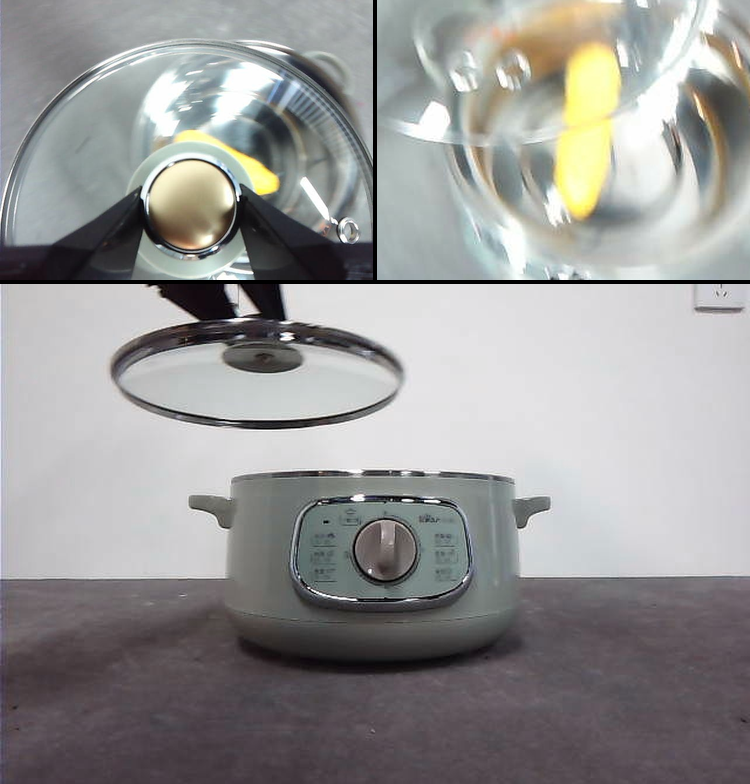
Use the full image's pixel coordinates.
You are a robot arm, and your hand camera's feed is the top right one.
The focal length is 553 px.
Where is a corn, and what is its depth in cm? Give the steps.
Position in the image: (588, 131)
Edge pixels: (575, 219), (598, 42)
Span in the image = sqrt((598 - 575)^2 + (219 - 42)^2) = 178 px
Physical span: about 14.1 cm
Distance from the camera = focal length * physical span / span in the image = 553 * 14.1 / 178 = 43.8 cm
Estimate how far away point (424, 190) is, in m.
0.479
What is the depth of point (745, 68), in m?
0.385
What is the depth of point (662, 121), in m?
0.459
